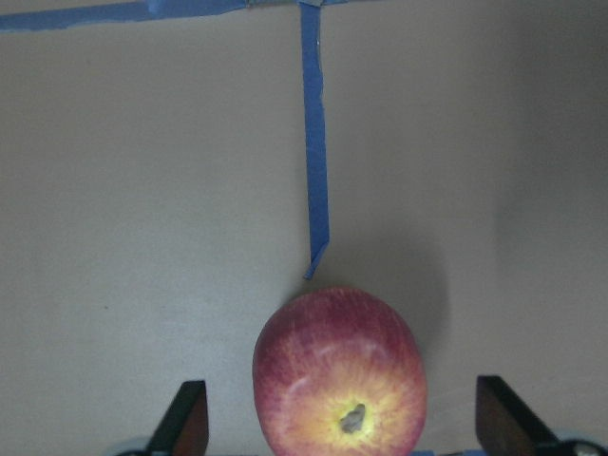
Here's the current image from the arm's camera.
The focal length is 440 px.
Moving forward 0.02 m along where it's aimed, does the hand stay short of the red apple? No
